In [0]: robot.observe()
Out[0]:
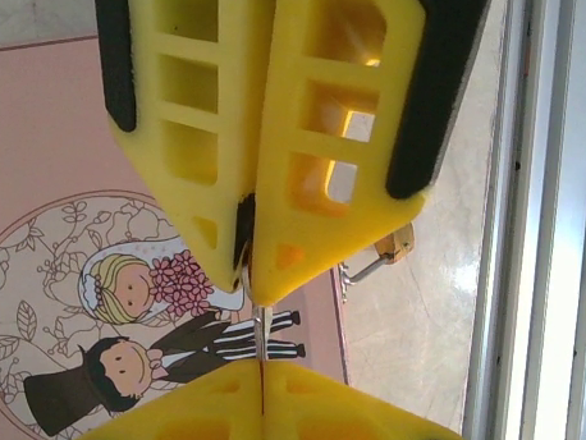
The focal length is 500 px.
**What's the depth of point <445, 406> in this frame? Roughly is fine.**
~323 mm

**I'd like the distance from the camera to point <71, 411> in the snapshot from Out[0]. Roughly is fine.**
~214 mm

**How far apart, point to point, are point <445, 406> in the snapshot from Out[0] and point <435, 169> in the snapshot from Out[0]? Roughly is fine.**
~293 mm

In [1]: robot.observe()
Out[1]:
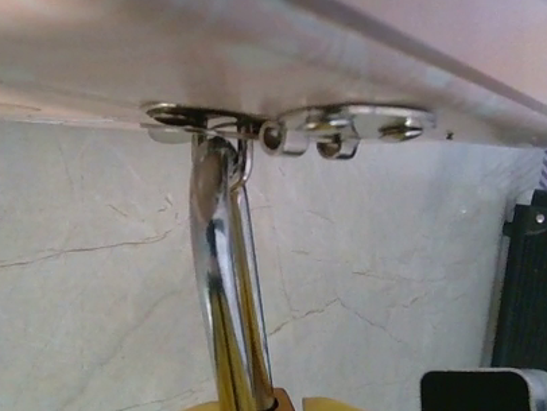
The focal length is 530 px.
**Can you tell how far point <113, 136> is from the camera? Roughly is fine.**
~135 mm

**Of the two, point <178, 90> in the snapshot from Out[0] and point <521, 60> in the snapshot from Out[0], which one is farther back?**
point <521, 60> in the snapshot from Out[0]

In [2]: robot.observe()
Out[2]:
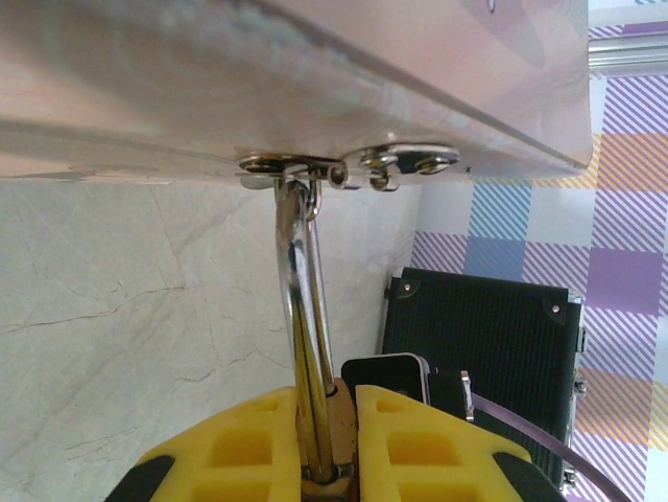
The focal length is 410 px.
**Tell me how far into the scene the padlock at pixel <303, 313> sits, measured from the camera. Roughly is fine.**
~72 mm

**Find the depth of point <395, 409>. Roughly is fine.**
~78 mm

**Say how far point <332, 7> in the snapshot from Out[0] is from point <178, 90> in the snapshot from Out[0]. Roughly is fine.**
~28 mm

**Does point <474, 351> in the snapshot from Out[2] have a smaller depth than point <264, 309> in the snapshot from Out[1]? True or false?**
false

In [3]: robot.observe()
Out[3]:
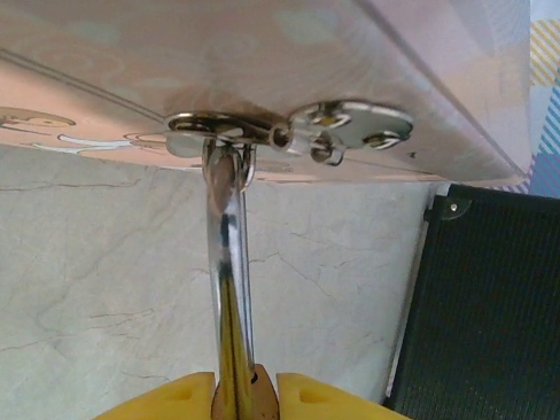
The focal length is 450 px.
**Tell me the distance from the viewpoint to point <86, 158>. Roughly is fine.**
~144 mm

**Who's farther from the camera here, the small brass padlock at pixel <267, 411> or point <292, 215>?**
point <292, 215>

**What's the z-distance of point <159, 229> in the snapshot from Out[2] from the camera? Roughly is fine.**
~174 mm

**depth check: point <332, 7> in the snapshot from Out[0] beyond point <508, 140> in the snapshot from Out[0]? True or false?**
false

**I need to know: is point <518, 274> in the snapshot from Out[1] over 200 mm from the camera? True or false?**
true

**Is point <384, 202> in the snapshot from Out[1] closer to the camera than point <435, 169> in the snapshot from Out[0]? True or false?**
false

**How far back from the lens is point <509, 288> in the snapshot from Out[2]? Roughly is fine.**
~449 mm

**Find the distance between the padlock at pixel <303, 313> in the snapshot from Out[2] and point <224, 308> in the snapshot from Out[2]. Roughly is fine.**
~159 mm

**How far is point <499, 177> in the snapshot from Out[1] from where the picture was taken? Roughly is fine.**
~437 mm

